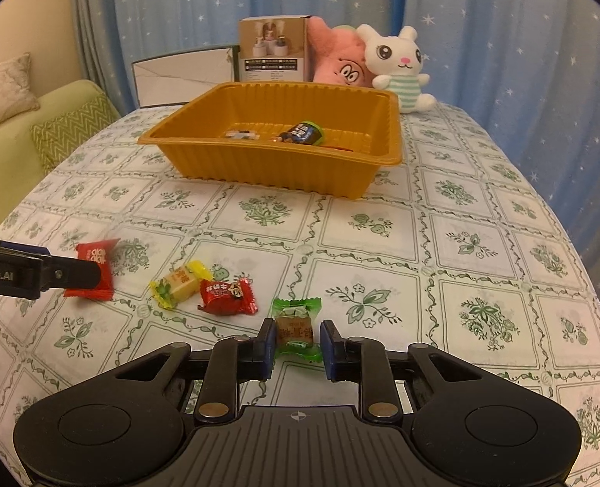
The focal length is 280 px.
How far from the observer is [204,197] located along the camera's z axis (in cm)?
28.4

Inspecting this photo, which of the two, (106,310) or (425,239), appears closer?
(106,310)

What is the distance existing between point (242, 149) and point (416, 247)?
6.85 inches

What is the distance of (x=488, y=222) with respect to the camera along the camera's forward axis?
25.6cm

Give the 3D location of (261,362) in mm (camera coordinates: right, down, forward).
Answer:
(-12, 37, 85)

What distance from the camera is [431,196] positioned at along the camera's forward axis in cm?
28.6

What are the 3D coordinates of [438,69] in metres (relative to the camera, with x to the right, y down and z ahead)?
(0.335, -0.425, 0.549)

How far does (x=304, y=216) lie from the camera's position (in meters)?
0.257

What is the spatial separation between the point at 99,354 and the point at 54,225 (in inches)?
8.58

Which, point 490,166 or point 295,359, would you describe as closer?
point 295,359

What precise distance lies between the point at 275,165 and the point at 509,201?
28.3 cm

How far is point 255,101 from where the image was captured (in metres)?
0.394

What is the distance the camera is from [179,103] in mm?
550

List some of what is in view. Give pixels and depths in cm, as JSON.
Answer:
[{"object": "red packet", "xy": [104, 252], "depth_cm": 20.1}, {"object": "tablecloth", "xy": [434, 241], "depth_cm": 23.4}, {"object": "green-wrapped candy", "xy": [298, 329], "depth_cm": 13.6}, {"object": "orange tray", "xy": [206, 160], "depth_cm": 27.7}, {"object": "small red candy", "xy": [228, 297], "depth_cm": 17.4}, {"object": "yellow candy", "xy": [182, 284], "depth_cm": 18.7}]

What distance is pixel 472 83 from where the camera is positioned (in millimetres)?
561

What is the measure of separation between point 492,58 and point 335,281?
2.431ft

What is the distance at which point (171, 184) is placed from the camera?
30.5 centimetres

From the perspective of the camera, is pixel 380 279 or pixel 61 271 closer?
pixel 61 271
